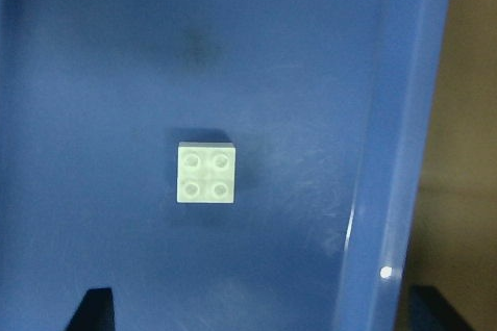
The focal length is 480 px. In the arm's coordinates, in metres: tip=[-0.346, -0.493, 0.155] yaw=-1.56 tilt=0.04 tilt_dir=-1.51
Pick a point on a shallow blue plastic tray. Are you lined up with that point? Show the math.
Shallow blue plastic tray: at (124, 13)
Going straight down, the gripper lands at: (236, 185)
Error right in the image ≈ -0.070 m
Error up in the image ≈ 0.110 m
Image right, in the arm's axes = (cos(yaw), sin(yaw)) = (cos(-1.56), sin(-1.56)) = (0.011, -1.000)
Image up, in the arm's axes = (-sin(yaw), cos(yaw)) = (1.000, 0.011)
Move = error right · image right + error up · image up = -0.070 · (0.011, -1.000) + 0.110 · (1.000, 0.011) = (0.109, 0.071) m
Target = tip + move = (-0.346, -0.493) + (0.109, 0.071) = (-0.237, -0.422) m
Distance to move = √(0.109² + 0.071²) = 0.130 m
Lined up (within 0.02 m)? 0.130 ≥ 0.02, so no
